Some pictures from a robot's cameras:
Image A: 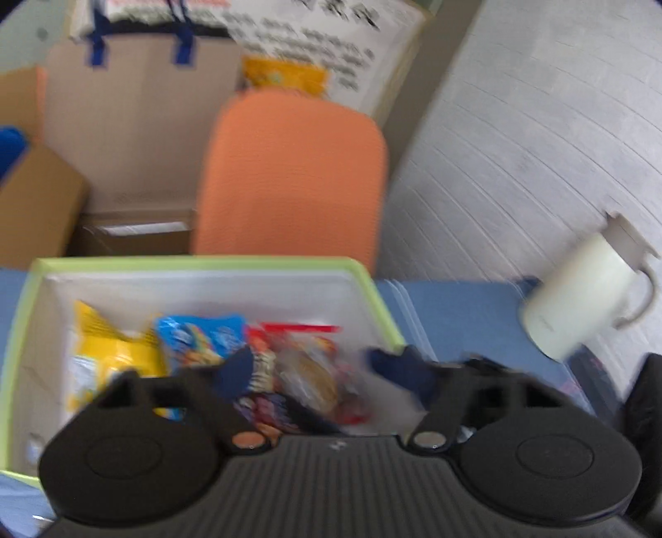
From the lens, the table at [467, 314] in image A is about 17.2 inches away.
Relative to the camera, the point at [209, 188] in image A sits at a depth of 19.0 inches.
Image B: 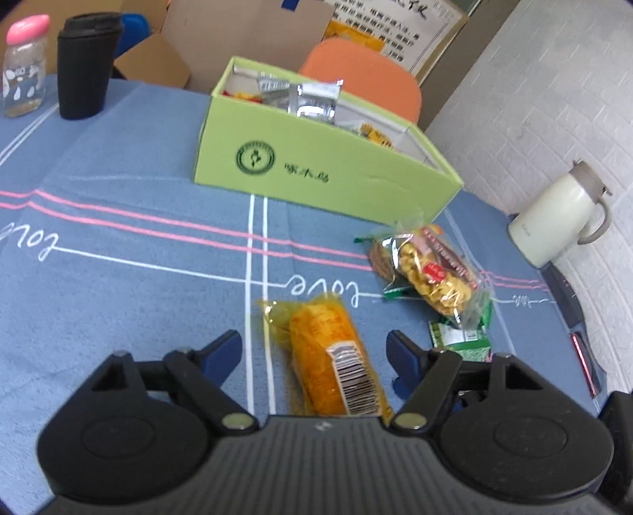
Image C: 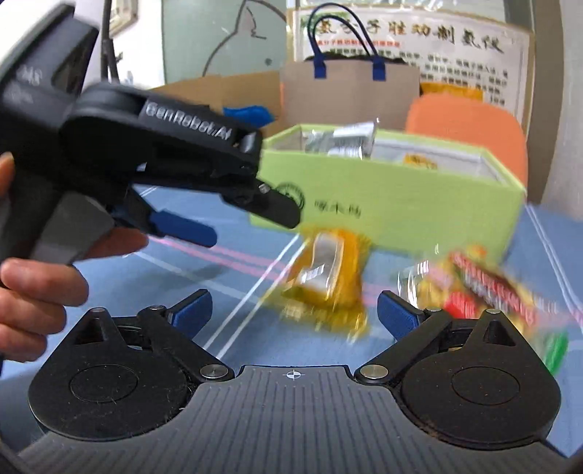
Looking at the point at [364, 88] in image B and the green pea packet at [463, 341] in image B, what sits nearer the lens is the green pea packet at [463, 341] in image B.
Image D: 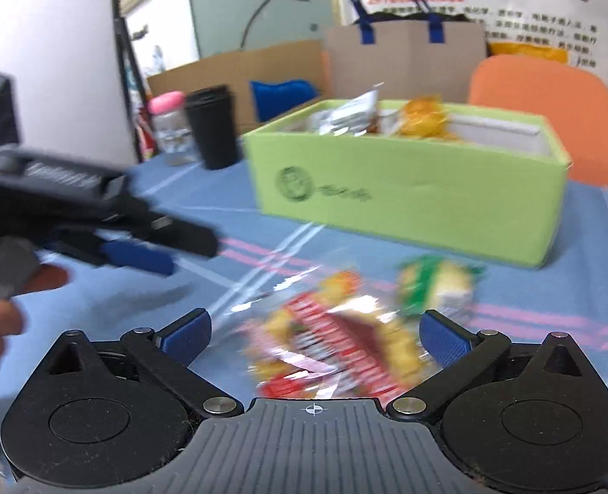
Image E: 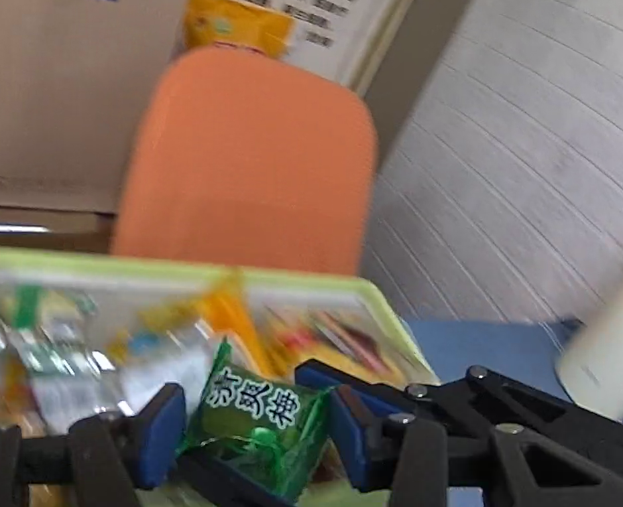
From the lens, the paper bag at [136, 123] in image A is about 17.4 inches away.
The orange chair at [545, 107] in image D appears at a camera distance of 18.2 inches.
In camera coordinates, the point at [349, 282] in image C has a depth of 6.8 inches.
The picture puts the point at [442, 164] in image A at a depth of 32.7 inches.
